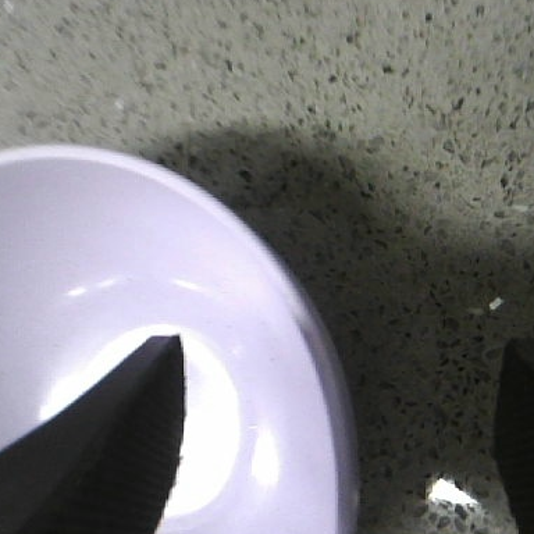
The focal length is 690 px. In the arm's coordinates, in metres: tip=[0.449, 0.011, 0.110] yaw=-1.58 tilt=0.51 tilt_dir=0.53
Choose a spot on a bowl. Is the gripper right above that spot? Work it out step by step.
Bowl: at (50, 257)
Spot straight below the gripper: (344, 392)
Gap right in the image ≈ -0.084 m
Gap up in the image ≈ 0.021 m
Image right, in the arm's axes = (cos(yaw), sin(yaw)) = (cos(-1.58), sin(-1.58)) = (-0.009, -1.000)
Image up, in the arm's axes = (-sin(yaw), cos(yaw)) = (1.000, -0.009)
Move = gap right × image right + gap up × image up = -0.084 × (-0.009, -1.000) + 0.021 × (1.000, -0.009) = (0.022, 0.084) m
New position = tip + move = (0.449, 0.011) + (0.022, 0.084) = (0.471, 0.095) m
Distance to move = √(0.022² + 0.084²) = 0.087 m
Lined up (within 0.02 m)? 0.087 ≥ 0.02, so no
